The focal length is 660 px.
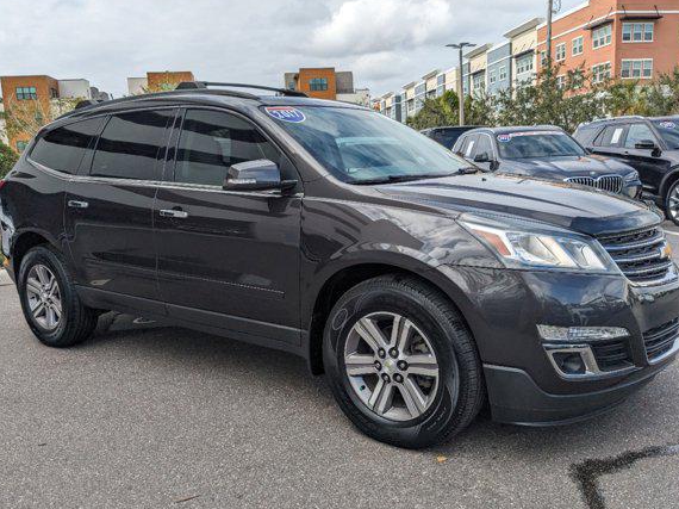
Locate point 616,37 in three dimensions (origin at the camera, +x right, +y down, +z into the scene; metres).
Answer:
(23.05, -18.05, 54.55)

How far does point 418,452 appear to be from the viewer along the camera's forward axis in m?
3.11

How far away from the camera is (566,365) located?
9.12 ft

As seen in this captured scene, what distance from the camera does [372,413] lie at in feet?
10.5

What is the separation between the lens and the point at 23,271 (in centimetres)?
515

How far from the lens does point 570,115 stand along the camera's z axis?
22.3 meters

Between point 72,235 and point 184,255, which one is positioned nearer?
point 184,255

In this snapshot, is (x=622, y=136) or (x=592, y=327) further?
(x=622, y=136)

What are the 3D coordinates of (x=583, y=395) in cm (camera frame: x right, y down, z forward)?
(104, 60, 281)

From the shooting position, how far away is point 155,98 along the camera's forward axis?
4.31 m

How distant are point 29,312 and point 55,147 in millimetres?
1319

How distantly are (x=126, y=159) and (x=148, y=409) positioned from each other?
166 cm

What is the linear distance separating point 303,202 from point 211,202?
662mm

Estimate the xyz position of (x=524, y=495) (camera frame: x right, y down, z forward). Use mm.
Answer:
(762, 990, 2704)

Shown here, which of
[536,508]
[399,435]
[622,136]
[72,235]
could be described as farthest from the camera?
[622,136]

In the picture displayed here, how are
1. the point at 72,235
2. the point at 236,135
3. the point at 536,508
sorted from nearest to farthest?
the point at 536,508 → the point at 236,135 → the point at 72,235

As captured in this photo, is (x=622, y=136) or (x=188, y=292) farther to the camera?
(x=622, y=136)

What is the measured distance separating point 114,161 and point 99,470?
7.17 ft

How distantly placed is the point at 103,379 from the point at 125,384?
0.22 meters

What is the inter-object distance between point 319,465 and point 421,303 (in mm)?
883

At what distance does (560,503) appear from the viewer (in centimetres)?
262

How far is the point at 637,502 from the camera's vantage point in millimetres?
2588

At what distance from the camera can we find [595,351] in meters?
2.79
